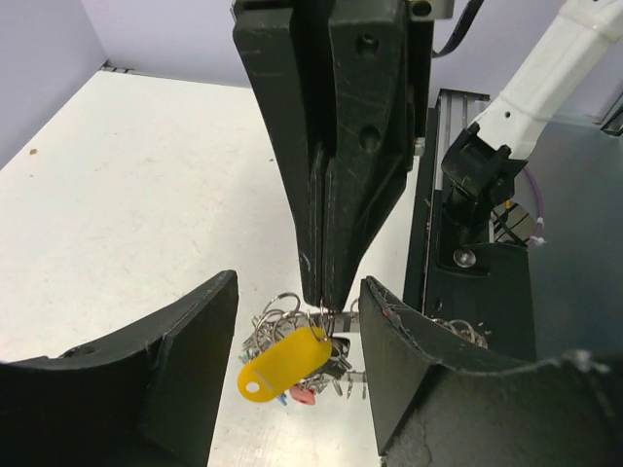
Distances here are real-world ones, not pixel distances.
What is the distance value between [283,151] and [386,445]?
4.43 inches

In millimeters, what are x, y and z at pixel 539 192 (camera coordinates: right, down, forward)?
(361, -72, 595)

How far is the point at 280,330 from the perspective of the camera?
0.193 meters

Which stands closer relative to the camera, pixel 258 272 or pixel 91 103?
pixel 258 272

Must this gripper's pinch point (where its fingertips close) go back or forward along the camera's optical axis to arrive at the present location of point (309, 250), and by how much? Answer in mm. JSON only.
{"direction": "forward", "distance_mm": 22}

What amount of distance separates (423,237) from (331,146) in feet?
1.400

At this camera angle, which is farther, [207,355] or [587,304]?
[587,304]

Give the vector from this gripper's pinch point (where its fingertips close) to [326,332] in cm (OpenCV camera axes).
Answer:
(1.3, 2.8, 3.4)

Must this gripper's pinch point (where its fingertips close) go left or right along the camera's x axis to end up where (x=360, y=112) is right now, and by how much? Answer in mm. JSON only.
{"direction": "right", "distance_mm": 23}

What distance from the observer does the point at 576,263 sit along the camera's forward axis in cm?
52.3

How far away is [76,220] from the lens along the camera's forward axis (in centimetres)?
58.9

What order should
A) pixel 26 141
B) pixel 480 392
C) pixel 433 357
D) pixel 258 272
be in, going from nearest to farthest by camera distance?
pixel 480 392 < pixel 433 357 < pixel 258 272 < pixel 26 141

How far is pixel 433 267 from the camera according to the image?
0.526 m

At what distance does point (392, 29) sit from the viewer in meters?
0.116

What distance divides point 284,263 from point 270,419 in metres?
0.201

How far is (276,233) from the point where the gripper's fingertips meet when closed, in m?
0.416

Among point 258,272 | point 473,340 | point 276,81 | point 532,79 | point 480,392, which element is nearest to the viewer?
point 480,392

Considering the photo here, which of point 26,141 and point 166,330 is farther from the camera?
point 26,141

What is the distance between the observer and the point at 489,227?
555 mm

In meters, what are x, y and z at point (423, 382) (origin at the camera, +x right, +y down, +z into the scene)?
(0.019, 0.025, 0.065)

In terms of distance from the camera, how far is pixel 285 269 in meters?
0.527

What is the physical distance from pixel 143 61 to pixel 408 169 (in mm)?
874

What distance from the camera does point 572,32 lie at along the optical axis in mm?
371

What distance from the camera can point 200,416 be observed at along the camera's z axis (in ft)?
0.341

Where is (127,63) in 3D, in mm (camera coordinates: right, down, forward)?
(-424, -404, 879)

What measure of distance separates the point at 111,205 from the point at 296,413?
42.9 centimetres

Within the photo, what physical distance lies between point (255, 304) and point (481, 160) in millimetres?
330
